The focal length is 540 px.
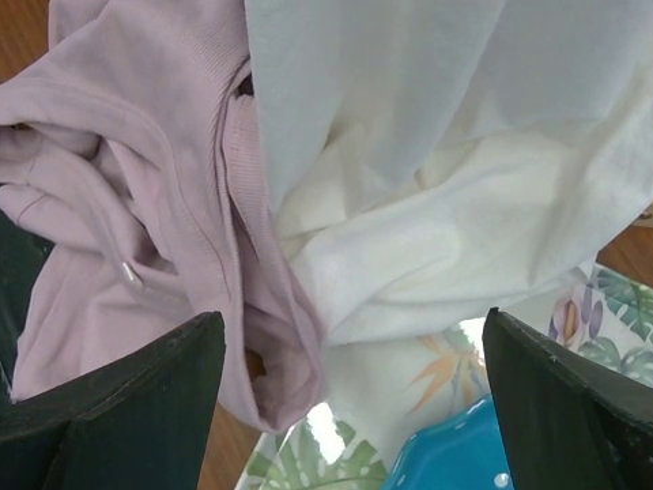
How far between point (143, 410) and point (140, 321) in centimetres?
23.9

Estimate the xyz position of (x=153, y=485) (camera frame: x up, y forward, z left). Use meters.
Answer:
(-0.044, 0.099, 0.032)

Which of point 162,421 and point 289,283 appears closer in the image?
point 162,421

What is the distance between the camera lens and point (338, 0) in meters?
0.133

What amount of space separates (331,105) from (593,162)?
12.4 centimetres

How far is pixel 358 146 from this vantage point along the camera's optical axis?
239 mm

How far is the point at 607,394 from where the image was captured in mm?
83

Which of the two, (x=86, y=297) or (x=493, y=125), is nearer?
(x=493, y=125)

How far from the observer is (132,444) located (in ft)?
0.297

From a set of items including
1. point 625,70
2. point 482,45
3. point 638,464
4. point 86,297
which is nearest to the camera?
point 638,464

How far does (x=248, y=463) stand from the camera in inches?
12.22

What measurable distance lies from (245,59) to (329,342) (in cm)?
15.3

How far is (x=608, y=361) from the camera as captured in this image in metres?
0.302

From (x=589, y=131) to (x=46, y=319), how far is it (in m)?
0.317

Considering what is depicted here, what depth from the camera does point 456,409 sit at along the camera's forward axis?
1.009 feet

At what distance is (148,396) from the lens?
0.097 metres

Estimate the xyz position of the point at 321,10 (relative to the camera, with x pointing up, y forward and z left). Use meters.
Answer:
(0.059, 0.135, 0.001)

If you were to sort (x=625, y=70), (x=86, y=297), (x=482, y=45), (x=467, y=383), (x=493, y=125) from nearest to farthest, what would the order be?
(x=482, y=45) → (x=625, y=70) → (x=493, y=125) → (x=467, y=383) → (x=86, y=297)

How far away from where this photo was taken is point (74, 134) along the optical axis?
317mm

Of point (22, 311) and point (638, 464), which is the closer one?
point (638, 464)

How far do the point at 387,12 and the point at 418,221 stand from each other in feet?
0.500

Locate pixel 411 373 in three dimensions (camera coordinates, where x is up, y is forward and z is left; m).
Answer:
(-0.076, 0.314, -0.051)

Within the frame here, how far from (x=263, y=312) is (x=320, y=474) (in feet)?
0.348
